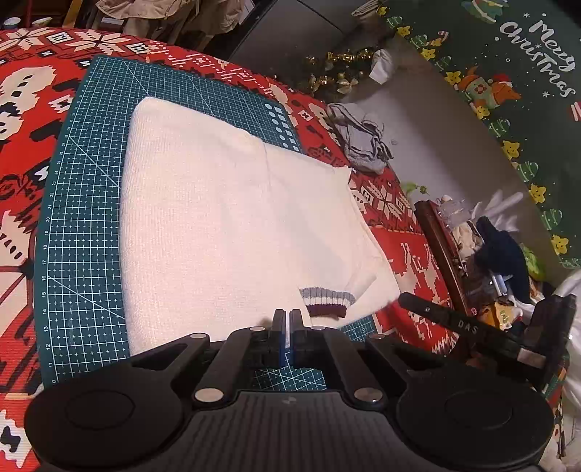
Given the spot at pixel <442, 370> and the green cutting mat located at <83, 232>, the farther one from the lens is the green cutting mat located at <83, 232>.
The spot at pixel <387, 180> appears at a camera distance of 53.5 cm.
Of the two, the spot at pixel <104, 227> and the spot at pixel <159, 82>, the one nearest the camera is the spot at pixel <104, 227>.
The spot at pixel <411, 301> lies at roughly 26.5 cm from the camera.
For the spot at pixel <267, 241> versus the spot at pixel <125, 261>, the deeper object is the spot at pixel <267, 241>.
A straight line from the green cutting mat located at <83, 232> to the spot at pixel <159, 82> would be 21.7 cm long.
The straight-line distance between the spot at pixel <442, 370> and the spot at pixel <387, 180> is 53.3 cm.
